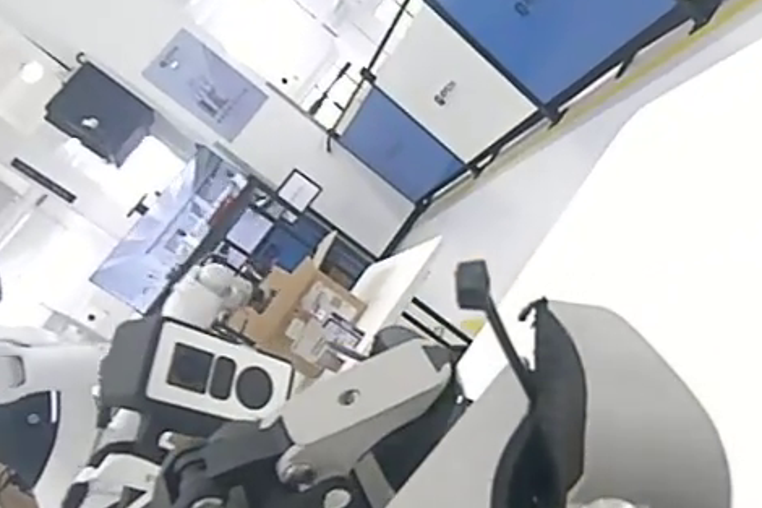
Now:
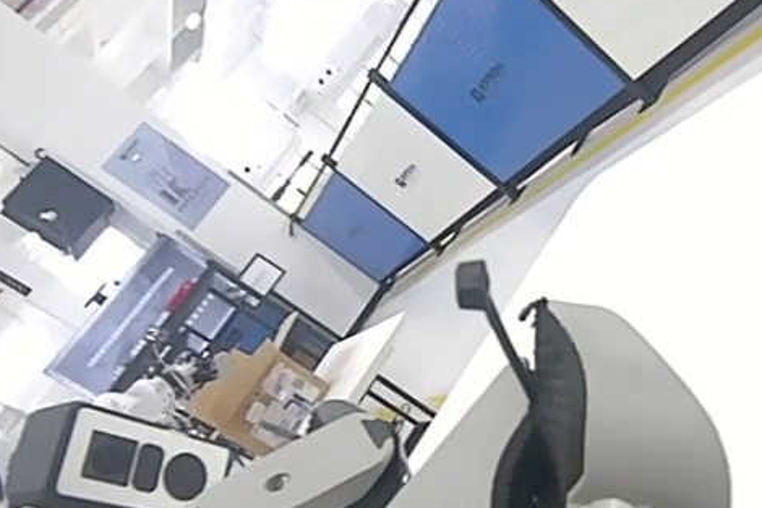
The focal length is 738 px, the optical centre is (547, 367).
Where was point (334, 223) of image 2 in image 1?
[372, 140]
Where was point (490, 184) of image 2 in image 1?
[531, 105]
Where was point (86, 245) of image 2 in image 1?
[127, 154]
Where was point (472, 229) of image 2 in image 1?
[510, 152]
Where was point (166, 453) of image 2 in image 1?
[237, 366]
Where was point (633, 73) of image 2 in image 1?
out of view
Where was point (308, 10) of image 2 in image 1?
out of view
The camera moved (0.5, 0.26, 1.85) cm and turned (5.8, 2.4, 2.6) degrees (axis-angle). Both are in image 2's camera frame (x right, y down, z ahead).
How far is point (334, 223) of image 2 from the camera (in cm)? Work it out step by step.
Same point in image 1: (372, 140)
Lens distortion: small
With the camera's turn undone = (372, 140) rotated by (-5.8, -2.4, -2.6) degrees = (335, 226)
Shift in y = 226 - 223 = 3 px, too small to triangulate
Estimated depth ≈ 497.1 cm
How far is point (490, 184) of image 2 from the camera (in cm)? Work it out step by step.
Same point in image 1: (531, 105)
Lens distortion: small
With the camera's turn undone = (531, 105) rotated by (-5.8, -2.4, -2.6) degrees = (491, 188)
Shift in y = 188 - 184 = 4 px, too small to triangulate
Estimated depth ≈ 404.7 cm
